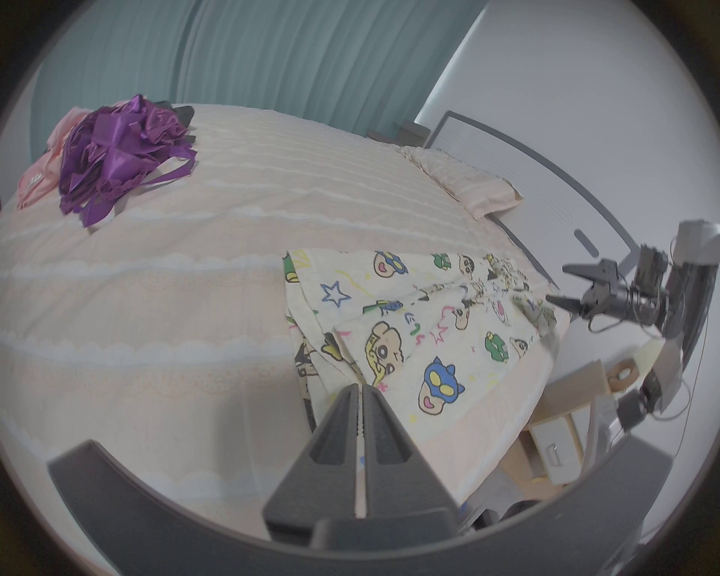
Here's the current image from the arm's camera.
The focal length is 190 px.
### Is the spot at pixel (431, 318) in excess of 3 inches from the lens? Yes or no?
yes

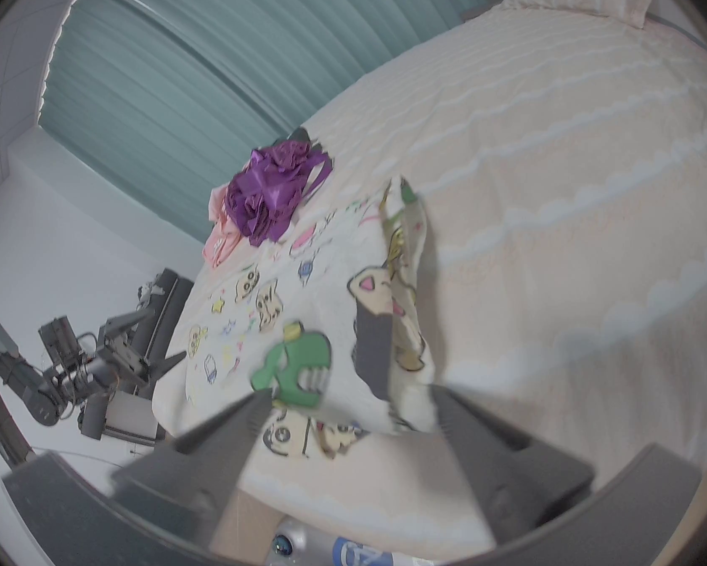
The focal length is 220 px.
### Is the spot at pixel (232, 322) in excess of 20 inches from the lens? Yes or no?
no

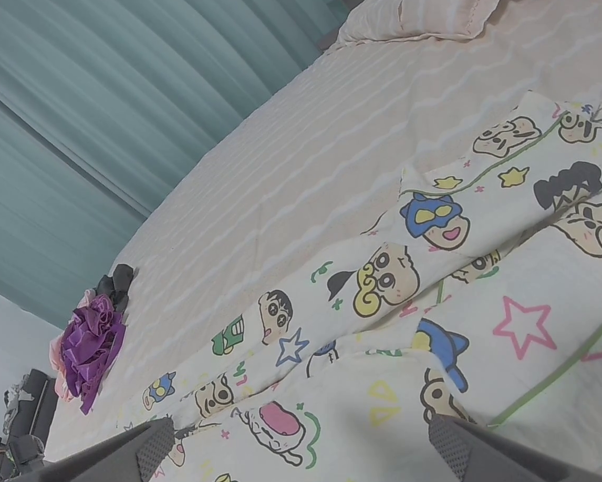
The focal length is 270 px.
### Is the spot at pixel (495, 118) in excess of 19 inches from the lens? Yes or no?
no

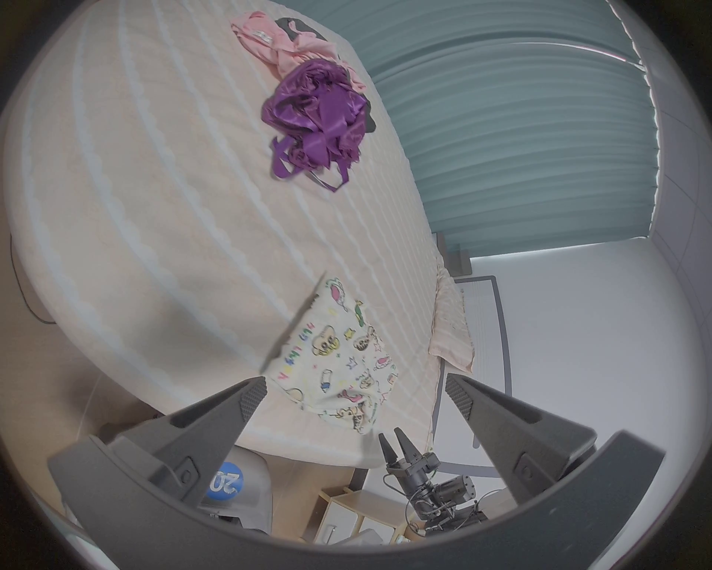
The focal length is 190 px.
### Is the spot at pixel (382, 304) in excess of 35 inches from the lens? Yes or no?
no

